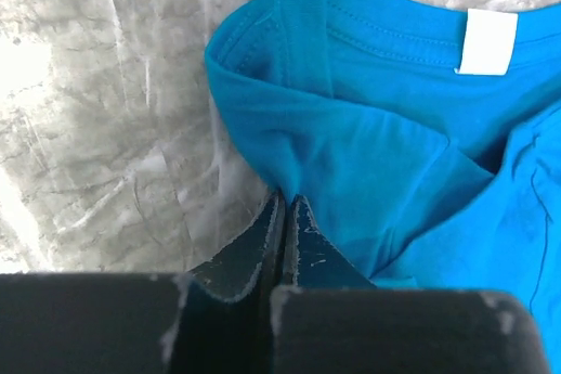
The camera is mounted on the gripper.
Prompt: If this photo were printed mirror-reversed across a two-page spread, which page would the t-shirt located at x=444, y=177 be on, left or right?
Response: left

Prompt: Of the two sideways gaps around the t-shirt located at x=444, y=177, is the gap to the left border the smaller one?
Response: no

